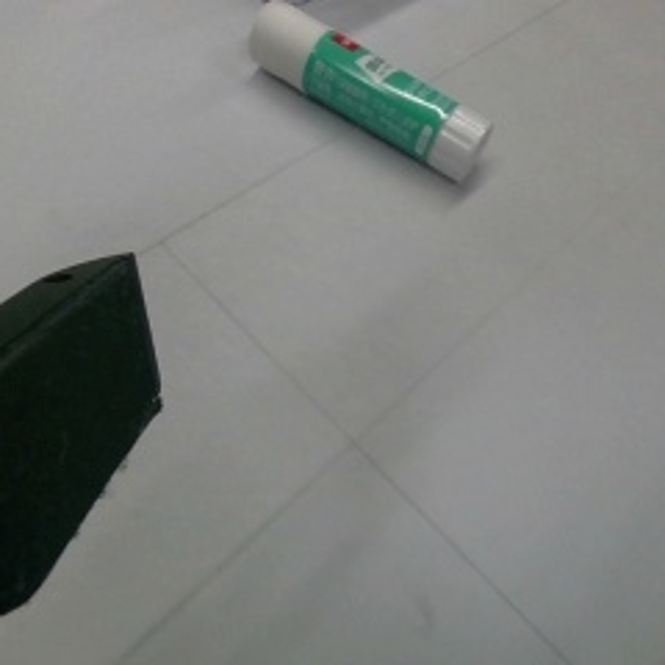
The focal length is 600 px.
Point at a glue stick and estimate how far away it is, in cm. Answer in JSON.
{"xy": [308, 56], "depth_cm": 22.2}
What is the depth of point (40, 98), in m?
0.214
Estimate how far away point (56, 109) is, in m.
0.213
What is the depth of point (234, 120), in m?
0.228
